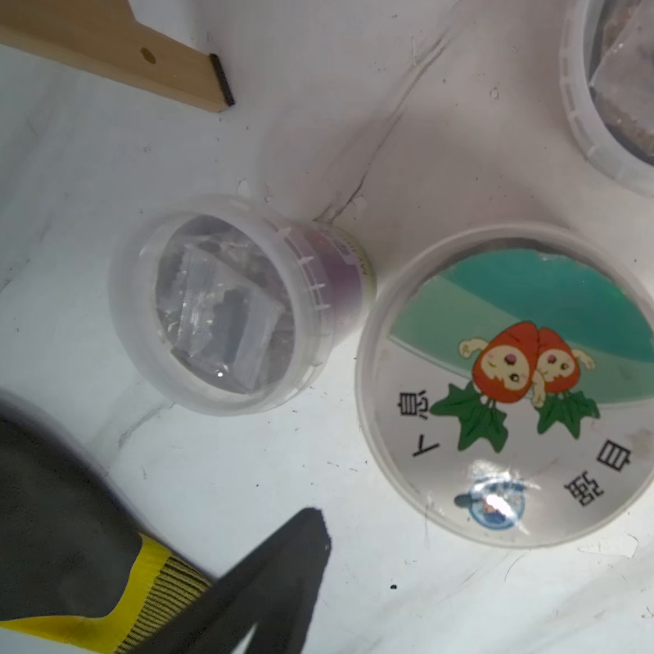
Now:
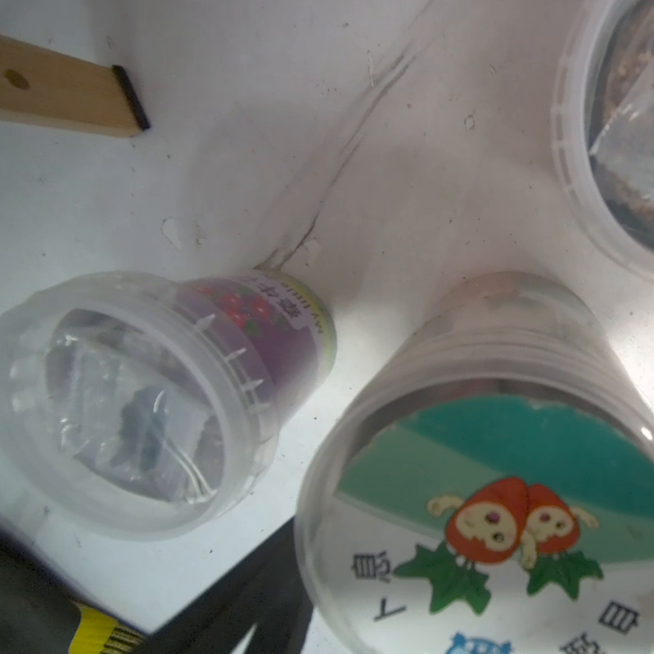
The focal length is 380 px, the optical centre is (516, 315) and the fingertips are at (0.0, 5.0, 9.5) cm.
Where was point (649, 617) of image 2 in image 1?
[639, 455]
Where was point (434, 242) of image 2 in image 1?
[462, 197]
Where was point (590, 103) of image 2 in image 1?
[589, 45]
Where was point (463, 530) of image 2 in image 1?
[487, 371]
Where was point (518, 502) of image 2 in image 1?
[531, 345]
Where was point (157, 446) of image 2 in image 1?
[238, 341]
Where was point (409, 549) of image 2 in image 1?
[443, 388]
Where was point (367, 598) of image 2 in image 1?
[408, 434]
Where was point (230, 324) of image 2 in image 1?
[302, 238]
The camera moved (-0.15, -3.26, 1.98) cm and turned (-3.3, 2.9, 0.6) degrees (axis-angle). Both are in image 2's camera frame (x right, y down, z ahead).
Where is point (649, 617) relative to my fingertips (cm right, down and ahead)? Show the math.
Same point in image 1: (639, 455)
Lens distortion: small
Corrected for the turn = (639, 455) rotated by (3.3, -2.9, -0.6) degrees = (617, 428)
Shift in y = 428 - 617 = -189 px
Pixels from centre = 428 - 315 = 113 px
Depth = (focal length * move down - pixels from centre * move ahead) / shift = (380 * (-3.26) - 113 * 1.98) / (-189) = (-1238.8 - 223.74) / (-189) = -1462.54 / (-189) = 7.7 cm
Right of the camera ≈ 2.7 cm
Down from the camera ≈ 5.8 cm
Offset = (right, down, depth) - fingertips = (2.7, 5.8, 7.7) - (0.0, 5.0, 9.5) = (2.7, 0.8, -1.8) cm
Between the fingers? maybe
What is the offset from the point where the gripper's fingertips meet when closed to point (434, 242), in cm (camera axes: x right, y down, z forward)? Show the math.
Same point in image 1: (462, 197)
Lens distortion: small
Corrected for the turn = (462, 197) rotated by (3.3, -2.9, -0.6) degrees = (440, 172)
Shift in y = 172 - 242 = -70 px
Pixels from centre = 172 - 315 = -143 px
Depth = (focal length * move down - pixels from centre * move ahead) / shift = (380 * (-3.26) - (-143) * 1.98) / (-70) = (-1238.8 - (-283.14)) / (-70) = -955.66 / (-70) = 13.7 cm
Right of the camera = (x - centre x) * depth / focal length = (434 - 516) * 13.7 / 380 = -3.0 cm
Down from the camera = (y - centre y) * depth / focal length = (242 - 315) * 13.7 / 380 = -2.6 cm
Offset = (right, down, depth) - fingertips = (-3.0, -2.6, 13.7) - (0.0, 5.0, 9.5) = (-3.0, -7.6, 4.2) cm
Between the fingers? no
